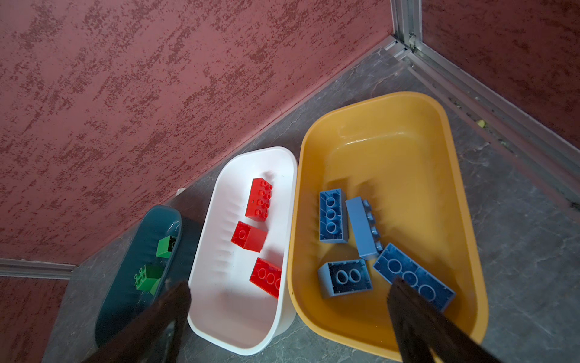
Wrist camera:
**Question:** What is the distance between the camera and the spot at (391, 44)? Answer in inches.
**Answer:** 15.2

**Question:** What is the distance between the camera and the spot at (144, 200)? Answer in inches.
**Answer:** 22.4

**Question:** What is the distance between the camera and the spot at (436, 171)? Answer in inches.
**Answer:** 9.1

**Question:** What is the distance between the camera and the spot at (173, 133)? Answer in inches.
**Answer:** 17.1

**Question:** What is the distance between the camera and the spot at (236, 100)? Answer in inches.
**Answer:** 16.4

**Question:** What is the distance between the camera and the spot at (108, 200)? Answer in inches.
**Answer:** 21.0

